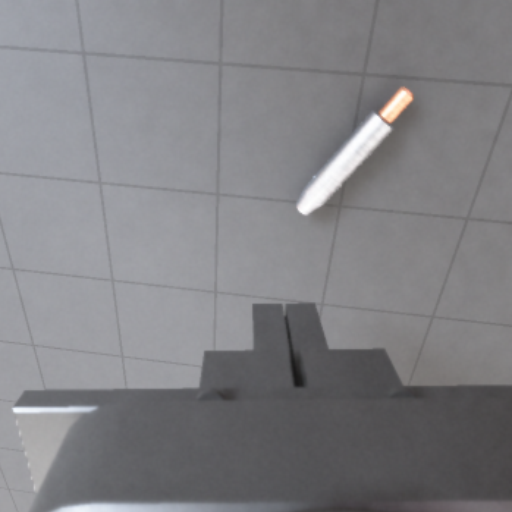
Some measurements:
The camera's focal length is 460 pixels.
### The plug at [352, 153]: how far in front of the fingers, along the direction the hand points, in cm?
The plug at [352, 153] is 3.6 centimetres ahead.

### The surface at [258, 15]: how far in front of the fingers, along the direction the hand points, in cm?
The surface at [258, 15] is 4.2 centimetres ahead.

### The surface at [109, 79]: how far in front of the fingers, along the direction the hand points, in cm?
The surface at [109, 79] is 5.1 centimetres ahead.

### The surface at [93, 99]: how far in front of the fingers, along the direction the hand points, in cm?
The surface at [93, 99] is 5.3 centimetres ahead.

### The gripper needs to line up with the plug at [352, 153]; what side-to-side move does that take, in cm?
Roughly 2.4 centimetres right for the plug at [352, 153].

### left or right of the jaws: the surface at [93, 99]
Hmm, left.

